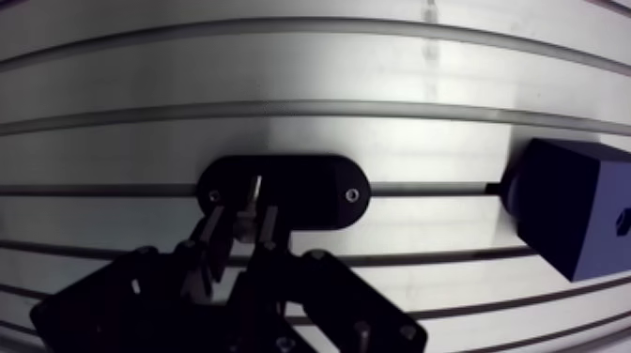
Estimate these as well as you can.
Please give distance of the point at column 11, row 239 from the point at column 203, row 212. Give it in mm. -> 197 mm
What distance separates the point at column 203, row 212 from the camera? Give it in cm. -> 21.2 cm
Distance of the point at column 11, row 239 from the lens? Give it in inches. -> 9.0 in
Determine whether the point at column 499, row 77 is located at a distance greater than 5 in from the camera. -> yes
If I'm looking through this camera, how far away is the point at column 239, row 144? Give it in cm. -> 21.3 cm
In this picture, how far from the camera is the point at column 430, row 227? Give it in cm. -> 23.1 cm
